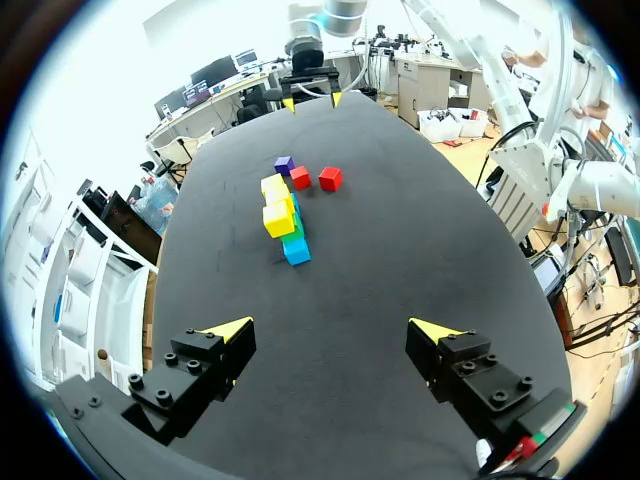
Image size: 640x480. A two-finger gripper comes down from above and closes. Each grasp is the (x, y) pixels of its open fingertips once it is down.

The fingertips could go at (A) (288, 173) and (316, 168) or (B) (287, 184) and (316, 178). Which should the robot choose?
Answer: B

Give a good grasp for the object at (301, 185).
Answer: [[289, 186], [313, 176]]

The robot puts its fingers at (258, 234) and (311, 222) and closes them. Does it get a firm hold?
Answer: Yes

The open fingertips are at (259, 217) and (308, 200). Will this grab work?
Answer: Yes

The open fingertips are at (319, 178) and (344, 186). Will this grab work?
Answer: Yes

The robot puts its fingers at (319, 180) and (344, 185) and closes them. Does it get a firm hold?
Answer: Yes

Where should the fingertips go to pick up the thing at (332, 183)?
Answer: [[314, 194], [345, 171]]

